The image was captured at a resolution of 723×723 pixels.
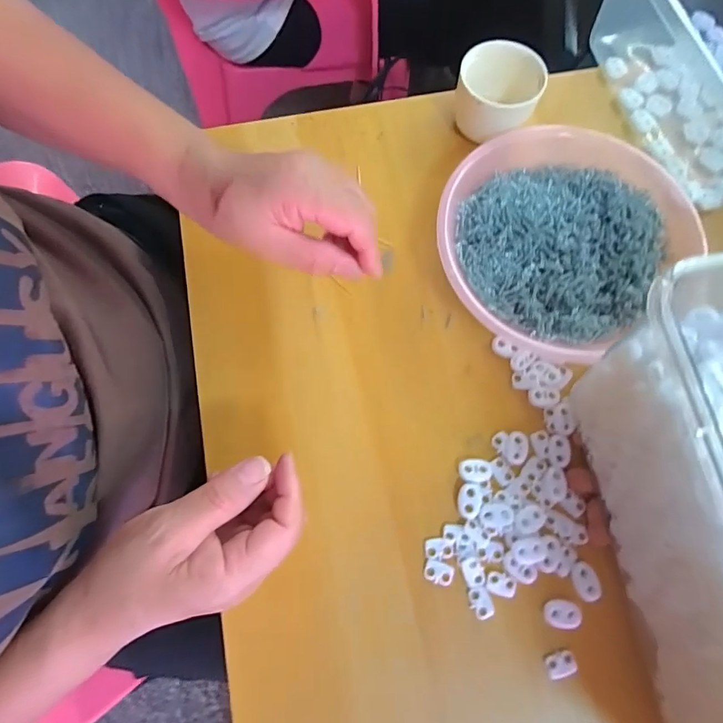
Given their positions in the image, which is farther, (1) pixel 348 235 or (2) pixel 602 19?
(2) pixel 602 19

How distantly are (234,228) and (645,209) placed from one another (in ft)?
0.992

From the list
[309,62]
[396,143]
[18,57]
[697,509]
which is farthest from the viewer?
[309,62]

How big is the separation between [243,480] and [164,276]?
0.810 feet

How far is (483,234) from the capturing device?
1.092 feet

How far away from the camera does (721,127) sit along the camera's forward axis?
393 millimetres

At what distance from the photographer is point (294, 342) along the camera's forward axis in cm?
33.8

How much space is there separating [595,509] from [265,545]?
8.47 inches

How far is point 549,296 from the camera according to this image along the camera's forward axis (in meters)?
0.328

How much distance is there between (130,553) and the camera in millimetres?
212

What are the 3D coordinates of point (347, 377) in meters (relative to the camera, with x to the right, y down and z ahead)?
(-0.011, 0.012, 0.336)

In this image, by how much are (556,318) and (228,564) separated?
10.53 inches

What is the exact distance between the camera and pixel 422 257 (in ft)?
1.147

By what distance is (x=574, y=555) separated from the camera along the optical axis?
0.288 metres

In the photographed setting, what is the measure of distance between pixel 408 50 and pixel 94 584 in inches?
32.87

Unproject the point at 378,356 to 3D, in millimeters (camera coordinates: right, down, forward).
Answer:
(13, -4, 335)

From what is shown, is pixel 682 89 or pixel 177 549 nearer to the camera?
pixel 177 549

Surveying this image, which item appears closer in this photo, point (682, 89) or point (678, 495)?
point (678, 495)

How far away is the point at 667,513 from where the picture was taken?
0.217 m

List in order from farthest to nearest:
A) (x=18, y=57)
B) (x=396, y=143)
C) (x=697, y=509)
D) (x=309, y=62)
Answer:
(x=309, y=62)
(x=396, y=143)
(x=18, y=57)
(x=697, y=509)

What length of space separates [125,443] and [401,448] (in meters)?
0.183

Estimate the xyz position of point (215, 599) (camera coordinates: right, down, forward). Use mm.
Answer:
(-70, 115, 214)

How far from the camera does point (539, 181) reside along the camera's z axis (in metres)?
0.346
